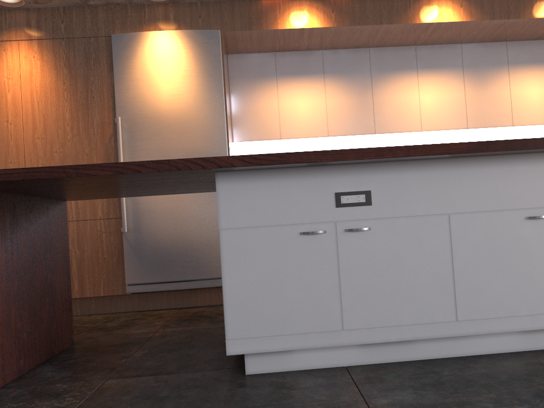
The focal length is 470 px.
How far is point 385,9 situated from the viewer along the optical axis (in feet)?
14.1

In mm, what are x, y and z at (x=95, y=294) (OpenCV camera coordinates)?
(-1706, 692, 4081)

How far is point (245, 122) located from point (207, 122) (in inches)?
26.9

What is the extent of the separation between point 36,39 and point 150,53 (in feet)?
3.32

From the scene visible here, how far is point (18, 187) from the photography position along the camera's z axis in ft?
7.06

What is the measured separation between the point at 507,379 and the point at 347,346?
0.67 meters

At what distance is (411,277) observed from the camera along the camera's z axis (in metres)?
2.11

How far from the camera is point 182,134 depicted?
4.10 metres

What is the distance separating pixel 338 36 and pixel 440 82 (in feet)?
3.93

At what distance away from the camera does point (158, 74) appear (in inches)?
162

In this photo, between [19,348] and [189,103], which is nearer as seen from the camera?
[19,348]

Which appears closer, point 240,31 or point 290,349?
point 290,349

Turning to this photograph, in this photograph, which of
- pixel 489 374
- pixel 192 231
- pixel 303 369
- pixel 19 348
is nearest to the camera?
pixel 489 374

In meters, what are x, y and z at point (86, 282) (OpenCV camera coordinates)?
(-1.78, 0.59, 4.08)

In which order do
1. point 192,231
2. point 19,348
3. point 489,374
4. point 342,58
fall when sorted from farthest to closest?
point 342,58, point 192,231, point 19,348, point 489,374

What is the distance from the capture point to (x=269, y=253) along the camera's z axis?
2072mm

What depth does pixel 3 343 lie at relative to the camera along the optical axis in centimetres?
222

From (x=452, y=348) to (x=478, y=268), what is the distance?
390 mm

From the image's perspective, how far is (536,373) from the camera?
1.87m

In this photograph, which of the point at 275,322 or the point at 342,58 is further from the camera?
the point at 342,58

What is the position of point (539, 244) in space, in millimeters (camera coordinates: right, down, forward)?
(1128, 138, 2144)

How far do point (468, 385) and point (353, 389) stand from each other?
437 mm

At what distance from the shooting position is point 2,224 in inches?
89.5
